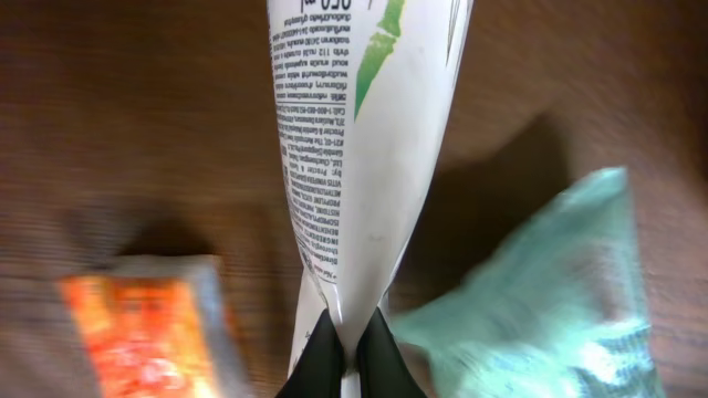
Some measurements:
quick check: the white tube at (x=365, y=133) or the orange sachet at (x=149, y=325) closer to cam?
The white tube.
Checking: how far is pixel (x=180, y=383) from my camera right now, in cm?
12.7 cm.
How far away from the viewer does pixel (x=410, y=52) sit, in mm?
69 mm.
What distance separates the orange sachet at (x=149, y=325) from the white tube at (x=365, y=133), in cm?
10.4 cm.
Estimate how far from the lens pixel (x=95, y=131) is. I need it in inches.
5.3 in.
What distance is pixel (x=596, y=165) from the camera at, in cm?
12.2 cm.
